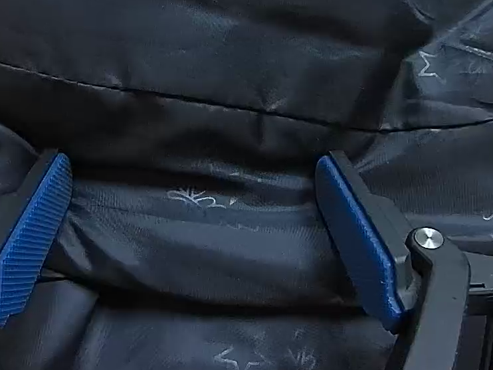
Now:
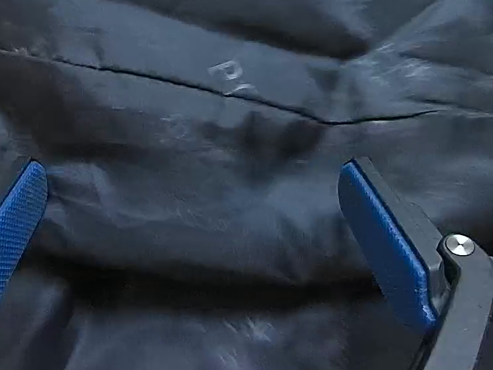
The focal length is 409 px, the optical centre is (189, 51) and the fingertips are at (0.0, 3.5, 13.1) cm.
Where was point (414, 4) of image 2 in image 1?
out of view
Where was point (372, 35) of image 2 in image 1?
[432, 23]
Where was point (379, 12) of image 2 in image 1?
out of view
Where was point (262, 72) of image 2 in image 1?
[315, 75]
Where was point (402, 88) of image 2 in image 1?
[460, 88]
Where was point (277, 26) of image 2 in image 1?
[336, 15]
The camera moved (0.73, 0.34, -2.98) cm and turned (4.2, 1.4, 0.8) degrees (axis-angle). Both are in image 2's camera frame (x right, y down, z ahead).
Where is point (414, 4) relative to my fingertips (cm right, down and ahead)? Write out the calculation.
Match in image 1: out of view, so can't triangulate
Depth by eye ≈ 15.4 cm
Right of the camera ≈ 9.5 cm
Down from the camera ≈ -2.0 cm
From the fingertips = (right, down, depth) − fingertips = (9.5, -2.0, 15.4) − (0.0, 3.5, 13.1) = (9.5, -5.5, 2.3) cm
Is that point where the fingertips would close? no
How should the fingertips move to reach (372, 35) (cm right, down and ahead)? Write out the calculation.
Match in image 1: (432, 23)
Lens distortion: too large to triangulate
Depth by eye ≈ 15.2 cm
Right of the camera ≈ 7.3 cm
Down from the camera ≈ -0.6 cm
From the fingertips = (right, down, depth) − fingertips = (7.3, -0.6, 15.2) − (0.0, 3.5, 13.1) = (7.3, -4.1, 2.1) cm
Is that point where the fingertips would close? no
